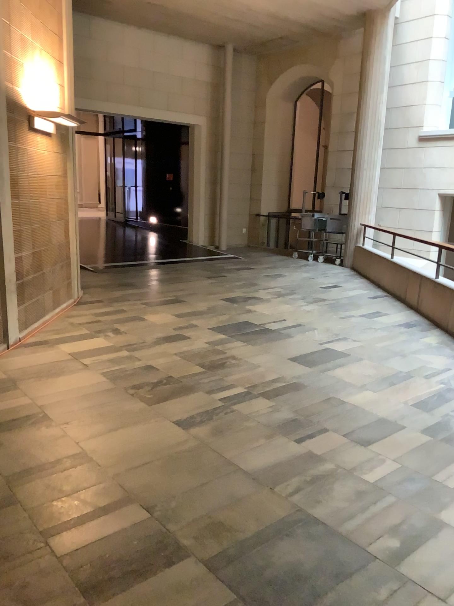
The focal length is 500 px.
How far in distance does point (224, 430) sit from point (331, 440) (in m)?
0.66

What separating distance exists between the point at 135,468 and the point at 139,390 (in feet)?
3.50

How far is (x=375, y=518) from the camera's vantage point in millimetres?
2365

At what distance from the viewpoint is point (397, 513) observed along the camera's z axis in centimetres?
240

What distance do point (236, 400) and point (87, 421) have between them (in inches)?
41.5

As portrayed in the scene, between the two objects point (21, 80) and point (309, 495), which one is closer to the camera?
point (309, 495)

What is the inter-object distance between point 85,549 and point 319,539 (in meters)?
1.01

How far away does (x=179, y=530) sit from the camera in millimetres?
2250

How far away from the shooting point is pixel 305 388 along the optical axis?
154 inches

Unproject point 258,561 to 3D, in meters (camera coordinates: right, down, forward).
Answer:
(0.12, 1.07, 2.07)

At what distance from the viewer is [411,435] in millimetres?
3182

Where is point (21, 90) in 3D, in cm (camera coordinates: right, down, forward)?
(-185, -188, 448)

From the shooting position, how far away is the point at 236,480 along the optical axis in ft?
8.68

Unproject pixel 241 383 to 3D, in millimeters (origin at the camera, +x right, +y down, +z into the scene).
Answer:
(104, 649, 3963)

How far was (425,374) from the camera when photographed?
14.0ft

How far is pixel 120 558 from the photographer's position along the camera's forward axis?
2.06m

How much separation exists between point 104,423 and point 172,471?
0.72 meters

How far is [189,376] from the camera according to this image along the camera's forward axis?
13.3 feet

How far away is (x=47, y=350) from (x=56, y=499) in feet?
7.61
